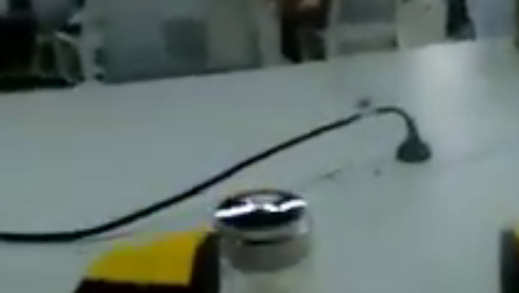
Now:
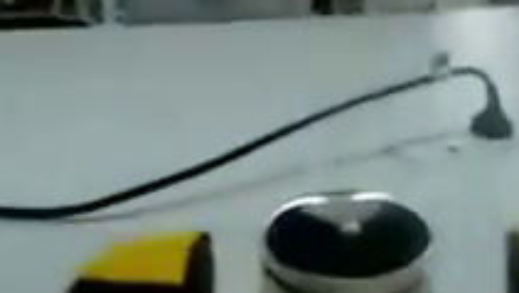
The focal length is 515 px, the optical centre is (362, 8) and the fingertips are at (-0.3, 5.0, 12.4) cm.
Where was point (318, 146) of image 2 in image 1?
[279, 172]
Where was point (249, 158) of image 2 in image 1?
[222, 185]
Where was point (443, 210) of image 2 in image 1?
[396, 221]
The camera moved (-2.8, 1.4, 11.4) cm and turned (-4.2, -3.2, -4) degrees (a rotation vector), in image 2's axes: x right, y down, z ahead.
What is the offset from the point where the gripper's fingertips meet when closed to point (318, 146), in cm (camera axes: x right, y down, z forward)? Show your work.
In image 1: (279, 172)
Lens distortion: too large to triangulate
Depth by eye ≈ 38.1 cm
Right of the camera ≈ -3.4 cm
Down from the camera ≈ 10.5 cm
Offset = (right, down, depth) − fingertips = (-3.4, 10.5, 38.1) − (-0.3, 5.0, 12.4) = (-3.1, 5.5, 25.7) cm
Would closing now pinch that exact spot? no
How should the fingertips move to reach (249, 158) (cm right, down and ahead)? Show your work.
In image 1: (222, 185)
Lens distortion: too large to triangulate
Depth by eye ≈ 35.2 cm
Right of the camera ≈ -8.1 cm
Down from the camera ≈ 10.8 cm
Offset = (right, down, depth) − fingertips = (-8.1, 10.8, 35.2) − (-0.3, 5.0, 12.4) = (-7.8, 5.8, 22.8) cm
Would closing now pinch that exact spot? no
